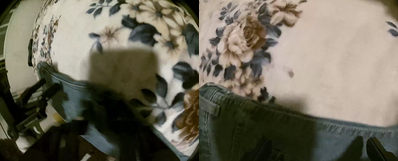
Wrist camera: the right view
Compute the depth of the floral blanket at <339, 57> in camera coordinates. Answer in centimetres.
16.7
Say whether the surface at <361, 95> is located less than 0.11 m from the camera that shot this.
No
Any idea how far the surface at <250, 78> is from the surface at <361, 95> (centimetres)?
15.1
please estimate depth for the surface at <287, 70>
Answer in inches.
6.9
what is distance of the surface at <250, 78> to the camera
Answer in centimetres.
18.6
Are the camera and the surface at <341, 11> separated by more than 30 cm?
No
